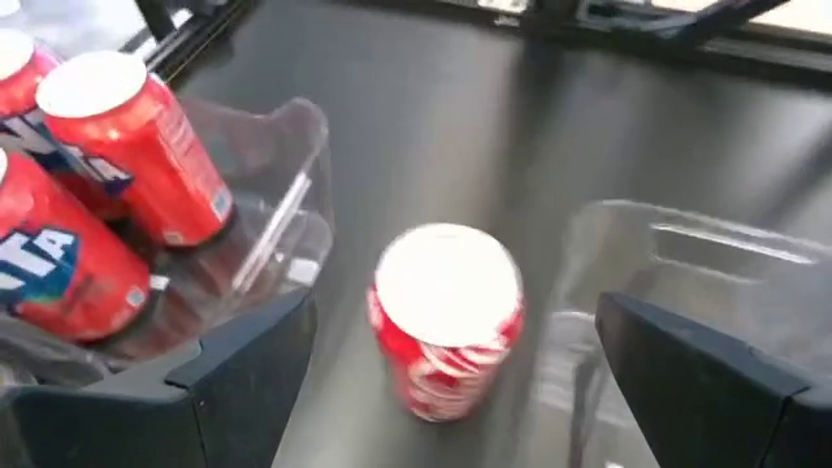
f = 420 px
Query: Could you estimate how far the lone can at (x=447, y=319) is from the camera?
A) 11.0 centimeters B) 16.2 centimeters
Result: B)
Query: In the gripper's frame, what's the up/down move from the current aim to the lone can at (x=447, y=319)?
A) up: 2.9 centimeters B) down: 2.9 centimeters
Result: B)
